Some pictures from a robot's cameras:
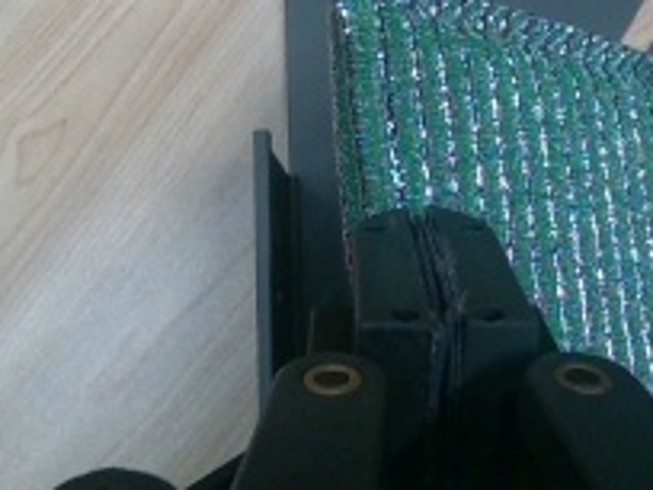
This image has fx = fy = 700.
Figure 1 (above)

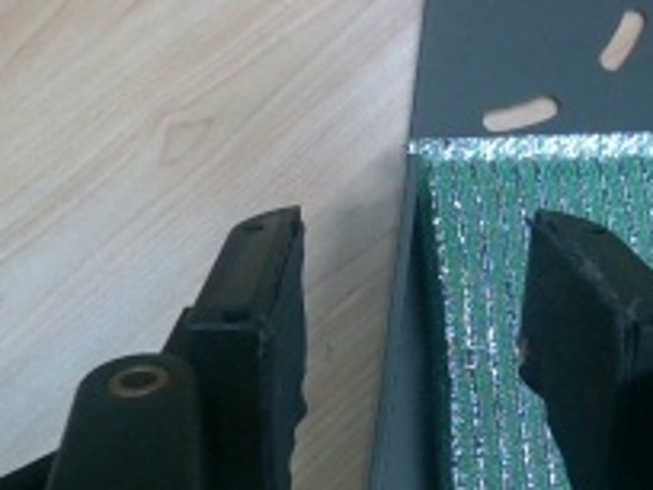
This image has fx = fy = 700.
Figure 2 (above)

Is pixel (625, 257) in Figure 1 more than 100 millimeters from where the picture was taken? Yes.
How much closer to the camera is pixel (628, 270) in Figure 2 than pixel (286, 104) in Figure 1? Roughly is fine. 104 millimeters.
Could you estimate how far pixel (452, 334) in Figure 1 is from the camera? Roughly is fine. Around 81 millimeters.
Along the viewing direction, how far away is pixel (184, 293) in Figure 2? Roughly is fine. Around 209 millimeters.
